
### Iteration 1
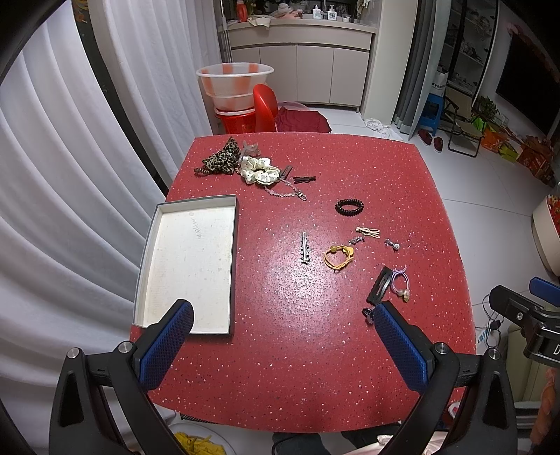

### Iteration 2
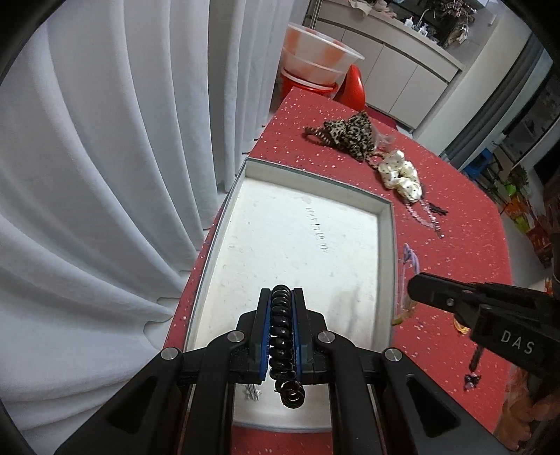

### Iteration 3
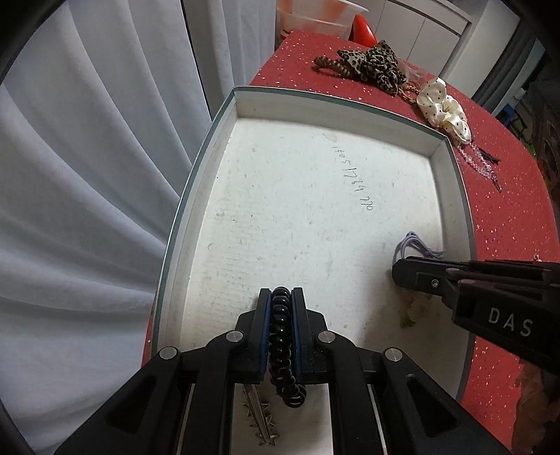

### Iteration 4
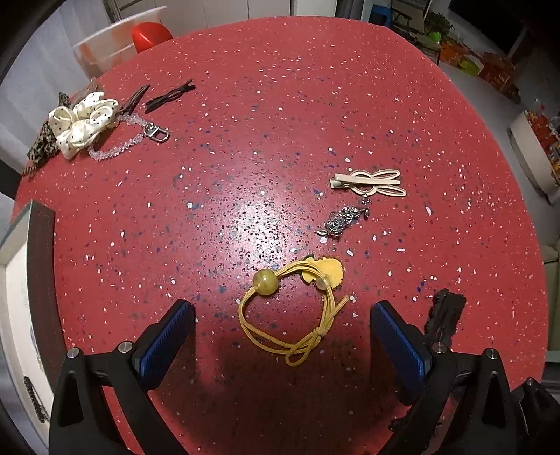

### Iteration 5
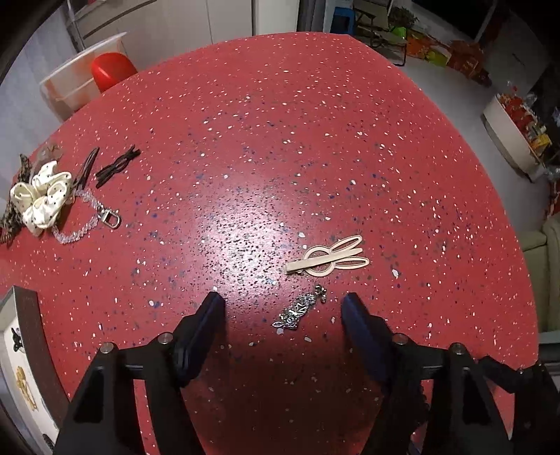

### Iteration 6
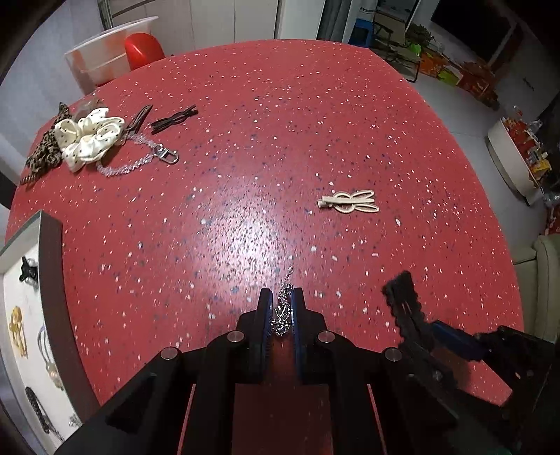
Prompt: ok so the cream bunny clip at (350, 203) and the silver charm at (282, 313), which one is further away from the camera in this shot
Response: cream bunny clip

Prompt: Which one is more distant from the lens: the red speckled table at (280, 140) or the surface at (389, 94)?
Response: surface at (389, 94)

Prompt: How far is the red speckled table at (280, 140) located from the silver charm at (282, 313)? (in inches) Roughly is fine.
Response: 6

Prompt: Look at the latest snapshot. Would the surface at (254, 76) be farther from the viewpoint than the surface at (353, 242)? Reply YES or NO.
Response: YES

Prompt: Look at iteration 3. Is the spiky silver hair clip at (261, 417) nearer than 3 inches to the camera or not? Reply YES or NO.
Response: NO

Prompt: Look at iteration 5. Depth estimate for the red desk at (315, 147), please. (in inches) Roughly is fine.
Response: 6

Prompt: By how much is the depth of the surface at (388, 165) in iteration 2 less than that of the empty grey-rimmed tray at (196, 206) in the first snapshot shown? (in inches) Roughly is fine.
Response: 6

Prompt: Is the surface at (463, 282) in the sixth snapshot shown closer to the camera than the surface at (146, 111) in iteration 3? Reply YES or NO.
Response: YES

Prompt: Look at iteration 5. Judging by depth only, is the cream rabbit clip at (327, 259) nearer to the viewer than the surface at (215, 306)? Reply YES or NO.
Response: NO

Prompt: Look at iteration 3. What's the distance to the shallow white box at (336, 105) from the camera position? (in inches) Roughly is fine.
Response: 6

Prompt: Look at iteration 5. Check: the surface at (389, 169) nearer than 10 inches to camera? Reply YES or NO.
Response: YES

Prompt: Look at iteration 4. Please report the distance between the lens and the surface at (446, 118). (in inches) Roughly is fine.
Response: 6

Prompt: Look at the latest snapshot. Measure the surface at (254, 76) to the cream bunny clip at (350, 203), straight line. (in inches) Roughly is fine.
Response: 8

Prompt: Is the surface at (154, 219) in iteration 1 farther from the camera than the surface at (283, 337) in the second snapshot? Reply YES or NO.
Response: YES

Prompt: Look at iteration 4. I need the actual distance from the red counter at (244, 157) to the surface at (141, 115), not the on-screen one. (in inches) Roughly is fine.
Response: 5

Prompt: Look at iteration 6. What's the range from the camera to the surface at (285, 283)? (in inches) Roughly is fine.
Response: 6

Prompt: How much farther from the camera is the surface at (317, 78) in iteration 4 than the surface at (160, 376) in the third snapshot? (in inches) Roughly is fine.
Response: 4

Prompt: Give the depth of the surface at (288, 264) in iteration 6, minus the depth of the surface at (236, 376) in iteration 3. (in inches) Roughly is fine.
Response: 3

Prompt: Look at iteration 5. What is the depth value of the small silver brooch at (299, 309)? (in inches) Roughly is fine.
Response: 5

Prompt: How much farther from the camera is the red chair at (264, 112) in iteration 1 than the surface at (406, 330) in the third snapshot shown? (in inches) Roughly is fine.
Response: 28

